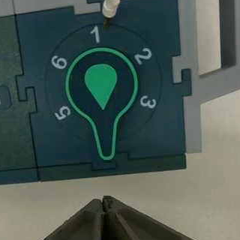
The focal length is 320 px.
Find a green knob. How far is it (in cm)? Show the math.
Position in the image: (102, 104)
Edges: (65, 88), (127, 111)
Size in pixels = √((127 - 65)² + (111 - 88)²) = 66 px
Actual size ≈ 3.8 cm
Distance from the camera = focal length · actual size / size in pixels = 320 · 3.8 / 66 = 18.4 cm
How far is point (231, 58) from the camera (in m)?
0.198
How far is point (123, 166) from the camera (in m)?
0.213
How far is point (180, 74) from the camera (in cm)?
19.8
